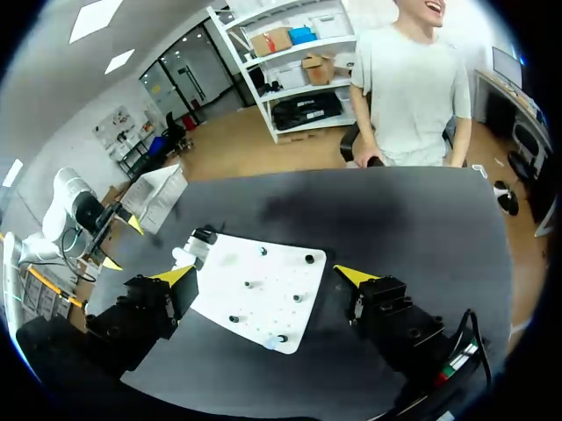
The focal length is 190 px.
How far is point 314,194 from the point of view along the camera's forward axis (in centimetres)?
35.6

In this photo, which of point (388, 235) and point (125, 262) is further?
point (125, 262)

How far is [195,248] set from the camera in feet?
1.214

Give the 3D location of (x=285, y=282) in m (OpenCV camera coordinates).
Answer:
(0.022, 0.115, 0.255)

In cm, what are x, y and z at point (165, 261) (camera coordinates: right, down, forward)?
(-26.0, 14.1, 39.1)

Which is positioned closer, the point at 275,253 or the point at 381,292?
the point at 381,292

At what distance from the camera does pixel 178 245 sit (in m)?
0.410

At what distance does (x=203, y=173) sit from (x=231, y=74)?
232.1 centimetres

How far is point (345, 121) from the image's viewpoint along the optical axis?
5.386 feet

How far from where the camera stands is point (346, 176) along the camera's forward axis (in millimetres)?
354

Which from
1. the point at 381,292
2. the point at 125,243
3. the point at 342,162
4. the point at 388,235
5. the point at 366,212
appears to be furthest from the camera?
the point at 342,162

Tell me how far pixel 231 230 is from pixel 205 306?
16.4 cm

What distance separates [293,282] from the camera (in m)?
0.251

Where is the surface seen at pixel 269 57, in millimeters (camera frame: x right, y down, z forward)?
(-16, -1295, 1256)

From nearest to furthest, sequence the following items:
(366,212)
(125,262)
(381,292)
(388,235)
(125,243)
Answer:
(381,292), (388,235), (366,212), (125,262), (125,243)

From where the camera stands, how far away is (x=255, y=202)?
16.06 inches

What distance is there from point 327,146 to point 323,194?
1.552 m

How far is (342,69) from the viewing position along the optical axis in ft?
4.331

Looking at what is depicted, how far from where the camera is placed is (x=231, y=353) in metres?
0.206

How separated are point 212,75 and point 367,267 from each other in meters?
4.300

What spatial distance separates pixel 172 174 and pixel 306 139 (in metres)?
1.679

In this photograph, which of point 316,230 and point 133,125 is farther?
point 133,125

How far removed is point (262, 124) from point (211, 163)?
98.3 centimetres
